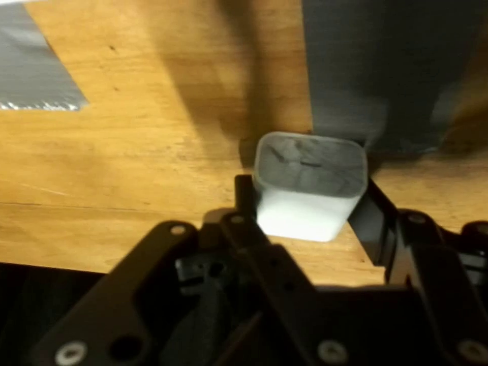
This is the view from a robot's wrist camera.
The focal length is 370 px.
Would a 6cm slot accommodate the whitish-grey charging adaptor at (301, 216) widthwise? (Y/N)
Y
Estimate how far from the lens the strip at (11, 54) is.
Roughly 14.0cm
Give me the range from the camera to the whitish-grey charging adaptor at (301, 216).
Roughly 15.1cm
